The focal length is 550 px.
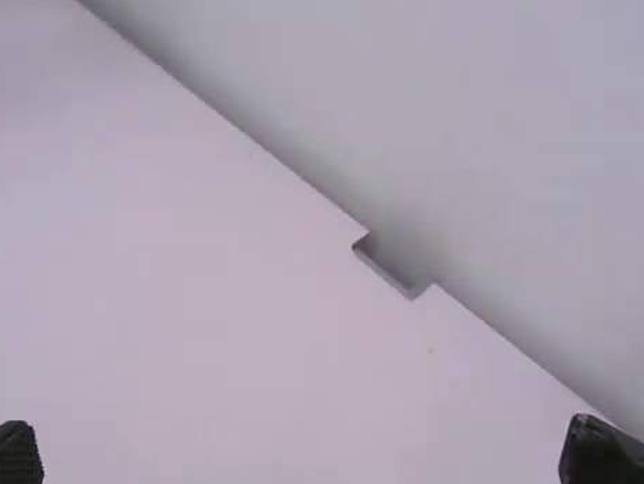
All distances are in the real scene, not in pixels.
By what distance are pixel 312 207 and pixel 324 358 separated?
0.480ft

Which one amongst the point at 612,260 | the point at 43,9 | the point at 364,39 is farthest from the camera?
the point at 43,9

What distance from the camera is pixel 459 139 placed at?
15.41 inches

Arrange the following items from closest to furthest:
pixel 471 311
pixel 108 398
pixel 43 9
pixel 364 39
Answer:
1. pixel 108 398
2. pixel 364 39
3. pixel 471 311
4. pixel 43 9

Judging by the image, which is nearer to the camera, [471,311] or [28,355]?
[28,355]

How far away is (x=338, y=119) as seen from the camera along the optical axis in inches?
18.05

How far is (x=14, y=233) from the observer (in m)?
0.36

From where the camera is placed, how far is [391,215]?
1.513 ft

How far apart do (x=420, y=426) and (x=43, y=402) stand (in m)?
0.22

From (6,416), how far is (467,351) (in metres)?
0.30

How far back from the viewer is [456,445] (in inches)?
13.29

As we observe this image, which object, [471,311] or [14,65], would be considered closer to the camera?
[471,311]

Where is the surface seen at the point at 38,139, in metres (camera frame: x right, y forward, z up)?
(-0.231, 0.430, 0.084)

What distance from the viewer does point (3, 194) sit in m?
0.38

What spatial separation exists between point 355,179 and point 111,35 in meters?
0.32

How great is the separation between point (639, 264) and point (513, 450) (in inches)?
5.50

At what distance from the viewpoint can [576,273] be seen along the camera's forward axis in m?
0.37

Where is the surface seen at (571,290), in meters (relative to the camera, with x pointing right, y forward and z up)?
(0.171, 0.381, -0.033)

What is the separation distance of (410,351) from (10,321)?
25.9cm

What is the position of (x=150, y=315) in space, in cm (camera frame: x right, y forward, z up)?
(-11.1, 34.5, -4.7)

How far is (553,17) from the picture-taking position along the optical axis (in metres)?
0.32

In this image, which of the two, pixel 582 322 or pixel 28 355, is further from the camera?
pixel 582 322

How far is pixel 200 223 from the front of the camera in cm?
41.2
